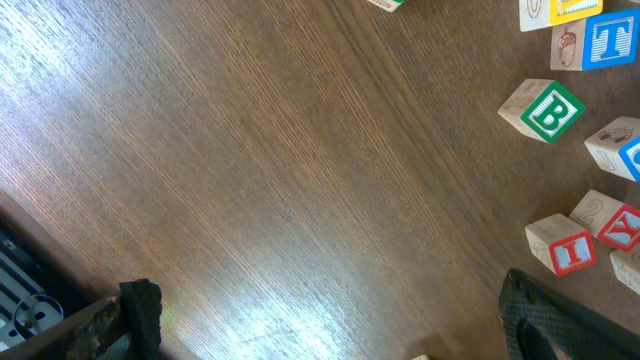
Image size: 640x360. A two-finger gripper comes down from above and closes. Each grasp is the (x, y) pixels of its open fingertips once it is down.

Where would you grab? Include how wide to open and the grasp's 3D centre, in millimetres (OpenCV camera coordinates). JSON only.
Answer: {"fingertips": [[501, 83], [545, 145]], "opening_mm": 60, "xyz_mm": [147, -48, 233]}

